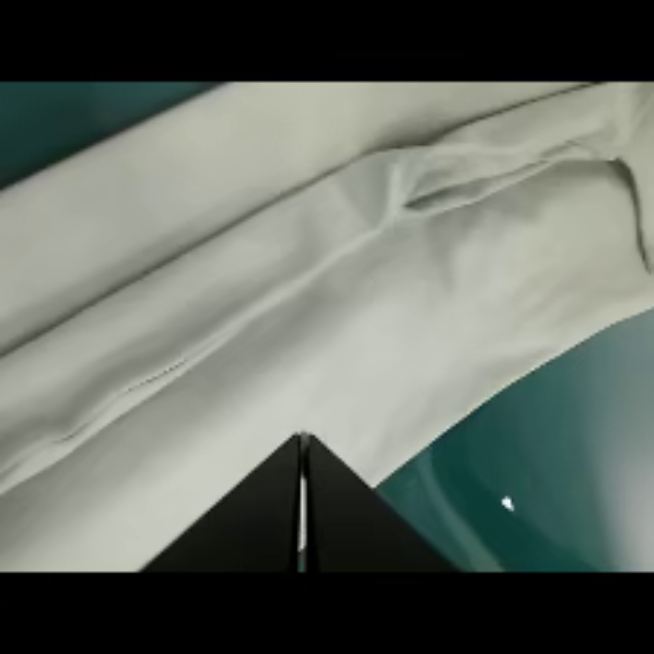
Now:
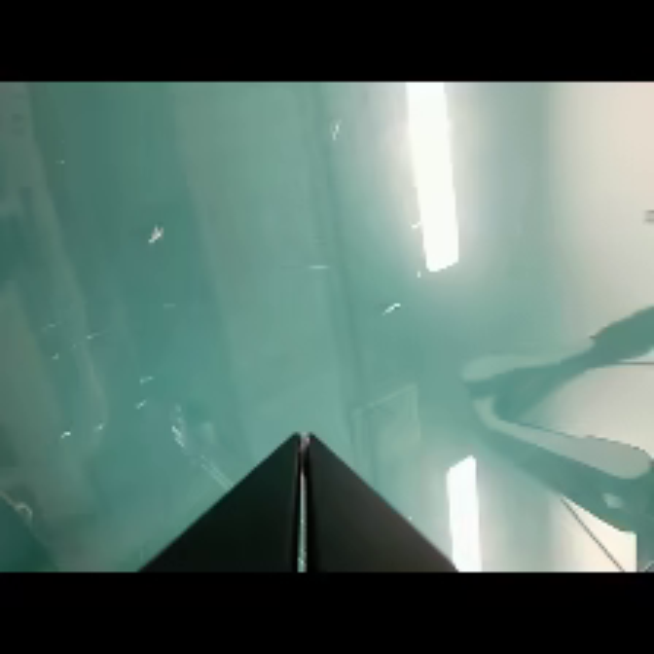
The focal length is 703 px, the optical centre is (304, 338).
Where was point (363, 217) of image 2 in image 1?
out of view
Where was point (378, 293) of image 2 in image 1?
out of view
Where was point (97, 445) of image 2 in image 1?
out of view
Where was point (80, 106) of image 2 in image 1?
out of view
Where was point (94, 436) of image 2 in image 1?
out of view
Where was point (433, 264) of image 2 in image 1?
out of view
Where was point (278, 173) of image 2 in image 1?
out of view
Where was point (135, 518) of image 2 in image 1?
out of view
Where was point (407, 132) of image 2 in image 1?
out of view
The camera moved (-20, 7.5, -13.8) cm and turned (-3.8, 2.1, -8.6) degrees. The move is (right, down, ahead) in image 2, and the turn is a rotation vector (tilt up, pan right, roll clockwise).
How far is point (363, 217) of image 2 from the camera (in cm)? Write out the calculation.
Match in image 1: out of view, so can't triangulate
Estimated depth: about 35.0 cm
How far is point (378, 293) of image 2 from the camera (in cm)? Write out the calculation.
Match in image 1: out of view, so can't triangulate
Estimated depth: about 36.7 cm
